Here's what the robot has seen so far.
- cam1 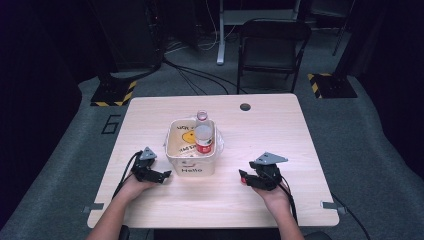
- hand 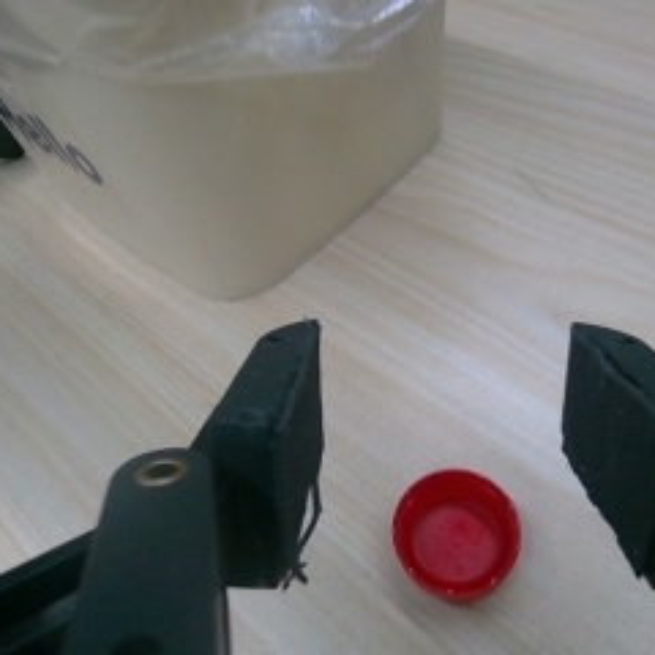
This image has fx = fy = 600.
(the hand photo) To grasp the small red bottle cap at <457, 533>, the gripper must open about 0.033 m.
